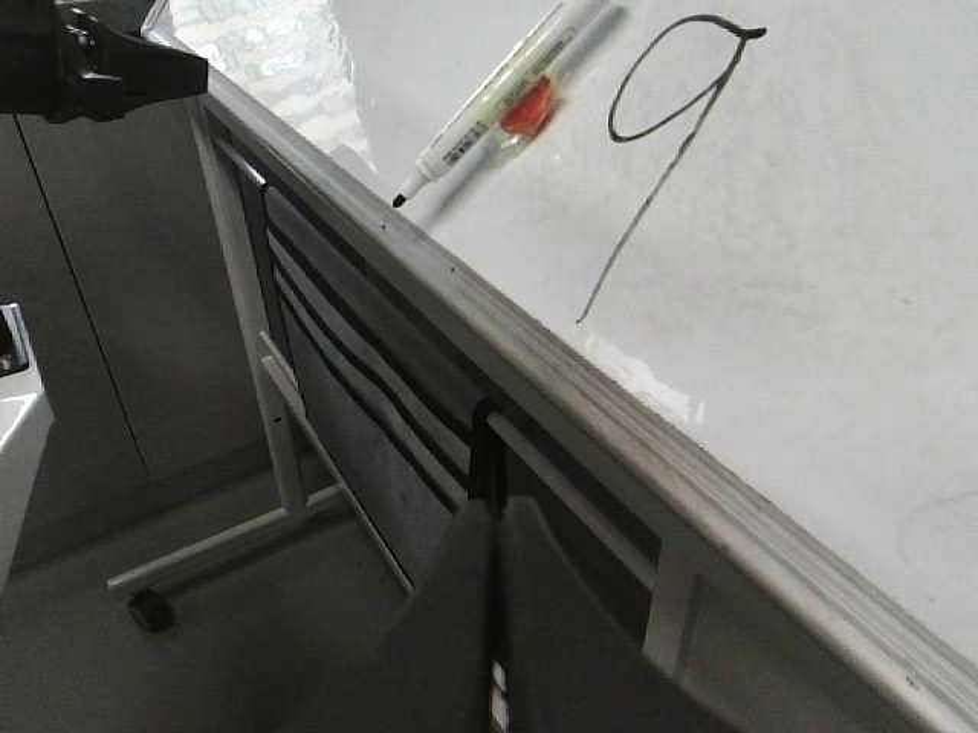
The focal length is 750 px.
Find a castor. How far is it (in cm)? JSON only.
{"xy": [148, 613], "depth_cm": 121.1}
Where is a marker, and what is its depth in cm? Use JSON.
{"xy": [503, 101], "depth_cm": 32.8}
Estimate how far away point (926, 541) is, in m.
0.19
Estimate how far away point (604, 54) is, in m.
0.32
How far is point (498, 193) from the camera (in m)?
0.34
